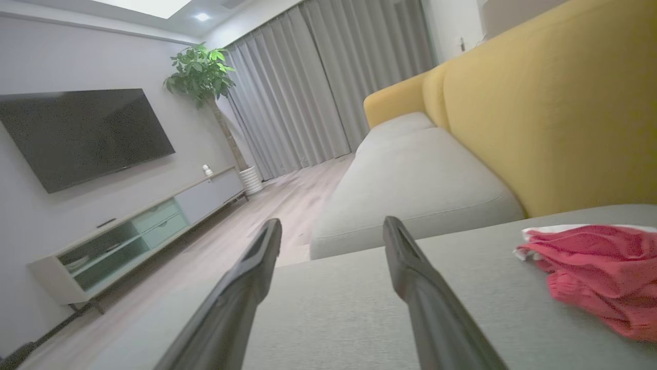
Q: Give me the direct distance from the surface at [505, 36] to the surface at [415, 54].
A) 19.5 ft B) 2.8 ft C) 5.4 ft D) 10.3 ft
A: D
Q: The surface at [505, 36] is how far from the camera?
A) 1.4 ft B) 3.0 ft C) 0.9 ft D) 2.0 ft
A: D
Q: Range to the surface at [283, 303]?
A) 2.5 ft B) 1.4 ft
A: B
Q: Tell me how much more distant the surface at [330, 74] is than the surface at [138, 313].
A) 1.8 ft B) 6.8 ft C) 3.5 ft
A: B
Q: Tell me the distance between the surface at [330, 74] and the surface at [138, 313].
A) 7.0 ft B) 18.6 ft C) 11.4 ft
A: C
Q: What's the camera's distance to the surface at [415, 54]?
A) 5.1 ft B) 10.7 ft
A: B
Q: What's the z-distance of the surface at [191, 152] from the camera?
A) 5.6 ft B) 10.2 ft
A: B
Q: What depth would a depth sensor at the camera report for the surface at [213, 62]?
A) 20.6 ft B) 10.2 ft
A: B
